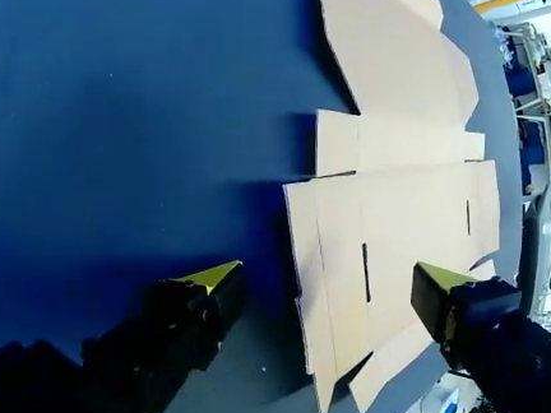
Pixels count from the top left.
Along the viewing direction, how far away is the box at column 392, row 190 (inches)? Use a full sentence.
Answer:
Seen from the camera, the box at column 392, row 190 lies at a depth of 7.2 in.
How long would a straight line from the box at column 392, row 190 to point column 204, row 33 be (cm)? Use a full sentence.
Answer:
From the box at column 392, row 190 to point column 204, row 33 it is 16.1 cm.
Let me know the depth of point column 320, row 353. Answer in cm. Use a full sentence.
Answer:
Point column 320, row 353 appears at a camera distance of 14.7 cm.
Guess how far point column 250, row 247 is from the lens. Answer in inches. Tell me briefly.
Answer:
Point column 250, row 247 is at a depth of 5.2 in.
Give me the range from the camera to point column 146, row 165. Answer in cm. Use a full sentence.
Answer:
The camera sees point column 146, row 165 at a depth of 10.8 cm.
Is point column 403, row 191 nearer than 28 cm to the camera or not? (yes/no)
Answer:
Yes
